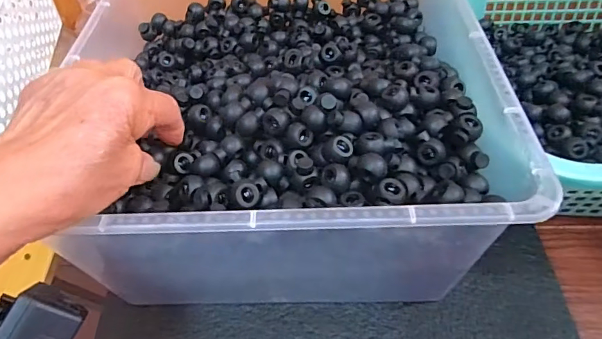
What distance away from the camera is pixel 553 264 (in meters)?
0.37

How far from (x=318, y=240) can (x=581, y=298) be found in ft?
0.73

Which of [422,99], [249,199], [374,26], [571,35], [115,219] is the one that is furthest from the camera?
[571,35]

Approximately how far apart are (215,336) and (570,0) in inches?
19.00

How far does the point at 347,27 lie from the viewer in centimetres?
42.2

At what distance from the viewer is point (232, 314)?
1.133ft

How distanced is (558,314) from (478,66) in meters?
0.18

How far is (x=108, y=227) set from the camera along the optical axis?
228 millimetres

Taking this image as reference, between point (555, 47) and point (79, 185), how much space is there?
0.47 meters

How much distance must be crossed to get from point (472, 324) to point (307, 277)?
5.11 inches

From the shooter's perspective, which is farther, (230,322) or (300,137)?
(230,322)

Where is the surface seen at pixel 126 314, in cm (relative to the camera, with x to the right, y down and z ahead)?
(-13.2, 10.8, 34.9)

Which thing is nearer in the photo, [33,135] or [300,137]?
[33,135]

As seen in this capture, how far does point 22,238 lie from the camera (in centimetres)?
19.0

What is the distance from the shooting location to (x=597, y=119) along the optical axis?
14.82 inches

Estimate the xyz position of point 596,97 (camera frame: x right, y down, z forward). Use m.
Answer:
(0.240, -0.060, 0.378)

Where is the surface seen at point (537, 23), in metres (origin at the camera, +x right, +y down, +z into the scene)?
(0.260, -0.162, 0.500)

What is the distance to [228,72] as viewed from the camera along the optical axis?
1.183 feet

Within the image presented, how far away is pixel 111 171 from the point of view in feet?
0.71

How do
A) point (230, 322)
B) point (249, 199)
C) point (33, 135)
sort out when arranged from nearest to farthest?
point (33, 135)
point (249, 199)
point (230, 322)

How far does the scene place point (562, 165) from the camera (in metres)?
0.31

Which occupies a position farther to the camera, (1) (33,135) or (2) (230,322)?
(2) (230,322)

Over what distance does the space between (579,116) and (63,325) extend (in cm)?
39.3
